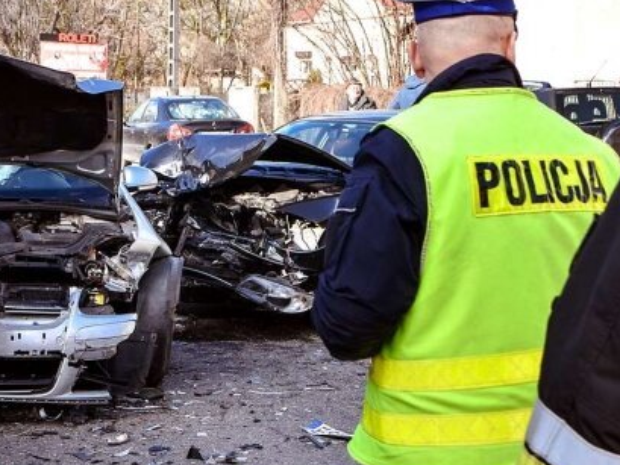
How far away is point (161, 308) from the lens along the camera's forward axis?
6809 millimetres

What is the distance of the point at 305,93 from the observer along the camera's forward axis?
3156 centimetres

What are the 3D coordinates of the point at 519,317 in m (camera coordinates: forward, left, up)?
(2.48, -0.45, -0.18)

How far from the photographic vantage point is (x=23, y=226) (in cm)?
695

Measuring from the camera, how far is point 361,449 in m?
2.57

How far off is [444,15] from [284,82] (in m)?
23.4

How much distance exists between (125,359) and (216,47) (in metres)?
43.3

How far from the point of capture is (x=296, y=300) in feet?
28.6

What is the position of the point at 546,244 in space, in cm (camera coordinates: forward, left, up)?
(253, -52, -3)

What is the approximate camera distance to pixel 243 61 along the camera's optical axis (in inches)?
1931

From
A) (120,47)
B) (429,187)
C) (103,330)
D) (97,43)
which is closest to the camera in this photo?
(429,187)

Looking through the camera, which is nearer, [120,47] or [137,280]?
[137,280]

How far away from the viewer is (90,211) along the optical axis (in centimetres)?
705

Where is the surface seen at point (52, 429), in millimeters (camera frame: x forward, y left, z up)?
(6230, 1381, -1056)

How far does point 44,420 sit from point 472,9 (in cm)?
446

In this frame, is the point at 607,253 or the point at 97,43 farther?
the point at 97,43

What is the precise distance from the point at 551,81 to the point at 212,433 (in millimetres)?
21172

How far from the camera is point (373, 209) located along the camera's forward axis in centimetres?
243

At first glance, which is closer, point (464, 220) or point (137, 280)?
point (464, 220)

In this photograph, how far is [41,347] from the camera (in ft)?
20.0

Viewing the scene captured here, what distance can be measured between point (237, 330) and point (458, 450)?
23.0 ft

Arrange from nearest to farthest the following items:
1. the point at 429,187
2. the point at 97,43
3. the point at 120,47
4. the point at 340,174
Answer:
1. the point at 429,187
2. the point at 340,174
3. the point at 97,43
4. the point at 120,47

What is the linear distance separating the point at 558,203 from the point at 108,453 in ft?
12.4
